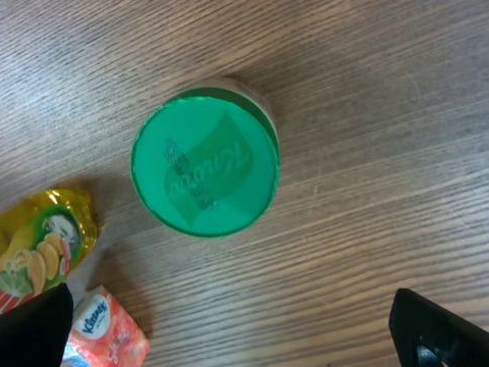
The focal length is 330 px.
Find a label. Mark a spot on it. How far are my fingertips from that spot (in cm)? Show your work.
Where the fingertips would meet: at (230, 304), depth: about 9.5 cm
Label: at (93, 324), depth: about 25.0 cm
Forward = object depth - fingertip depth = 25.0 - 9.5 = 15.5 cm
Right of the fingertips: about -10.5 cm
Down from the fingertips: about 7.3 cm
Distance = sqrt(forward^2 + right^2 + down^2) = sqrt(15.5^2 + (-10.5)^2 + 7.3^2) = 20.1 cm
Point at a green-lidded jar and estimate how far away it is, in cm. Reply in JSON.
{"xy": [206, 147], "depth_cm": 13.9}
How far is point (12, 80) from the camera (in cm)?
22.1
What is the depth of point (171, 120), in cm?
13.5
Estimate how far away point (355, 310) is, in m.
0.267
